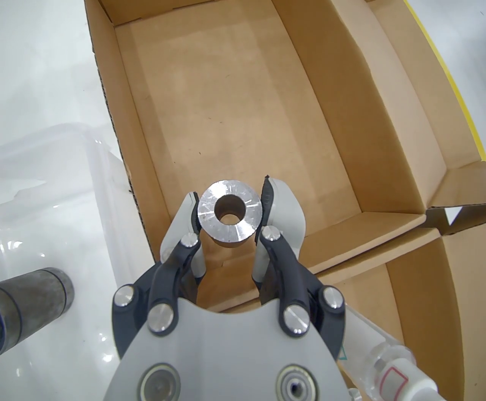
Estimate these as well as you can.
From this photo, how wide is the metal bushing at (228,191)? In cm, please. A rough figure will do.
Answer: about 4 cm
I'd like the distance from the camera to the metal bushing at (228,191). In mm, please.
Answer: about 113 mm
